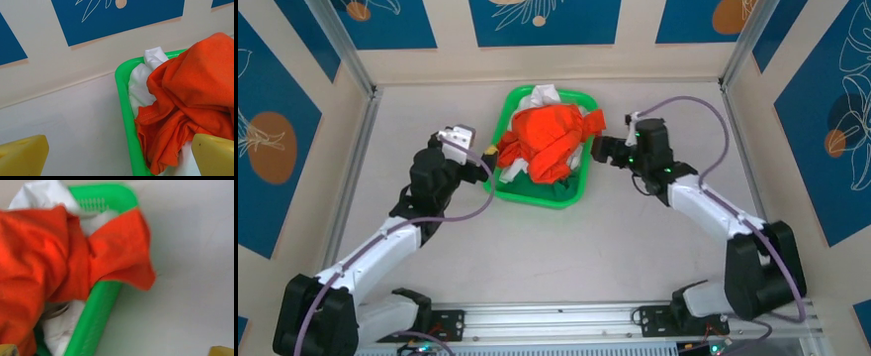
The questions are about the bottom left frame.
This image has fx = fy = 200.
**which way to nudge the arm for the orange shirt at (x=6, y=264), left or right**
Easy: left.

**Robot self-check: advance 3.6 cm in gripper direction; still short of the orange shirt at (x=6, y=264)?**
yes

